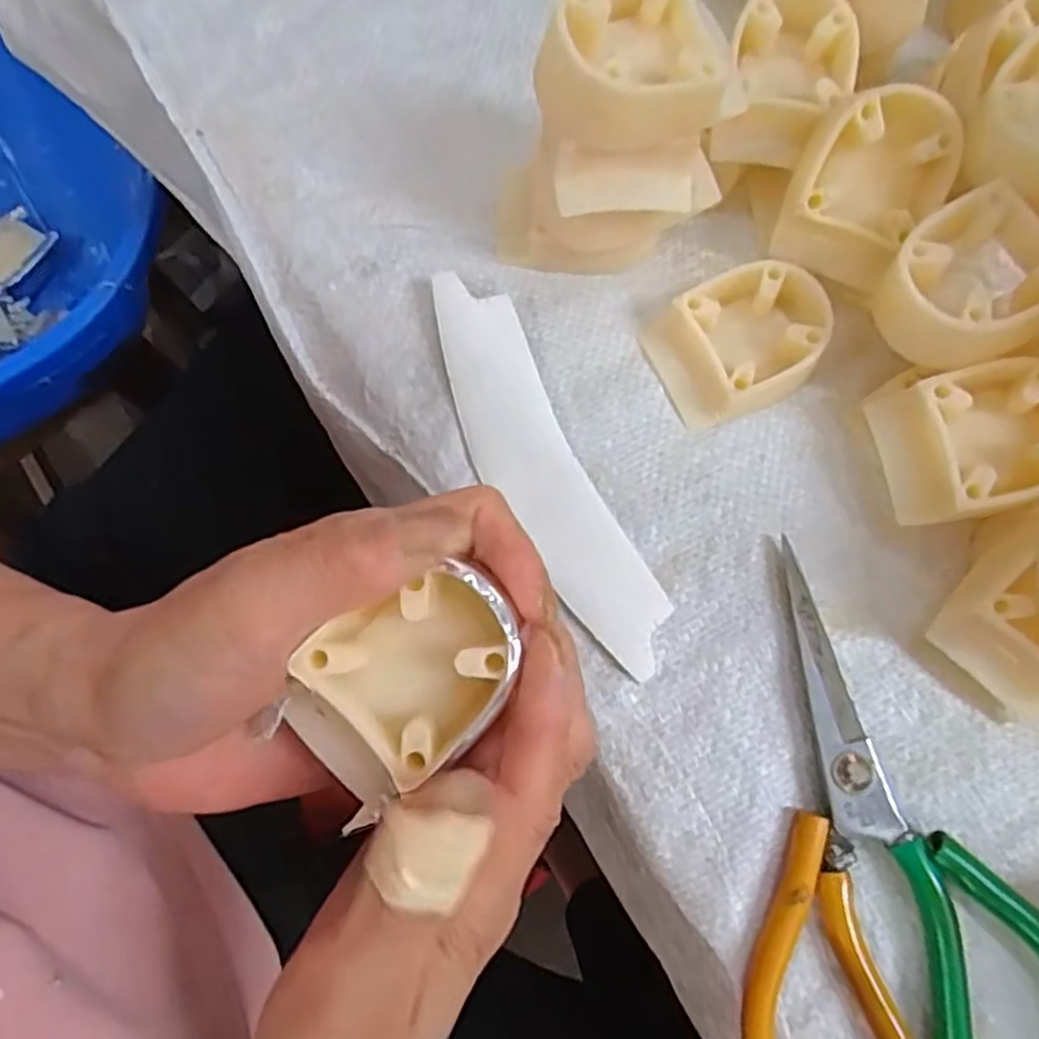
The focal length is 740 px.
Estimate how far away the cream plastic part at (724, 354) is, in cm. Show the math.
Edge pixels: (659, 380), (828, 295)
True size: about 6.9 cm
Size in the image = sqrt((828 - 659)^2 + (380 - 295)^2) = 189 px
Depth = focal length * true size / size in the image = 740 * 6.9 / 189 = 27.0 cm
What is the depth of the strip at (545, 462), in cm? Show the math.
Edge pixels: (434, 276), (649, 679)
True size: about 16.2 cm
Size in the image = sqrt((649 - 434)^2 + (679 - 276)^2) = 457 px
Depth = focal length * true size / size in the image = 740 * 16.2 / 457 = 26.2 cm
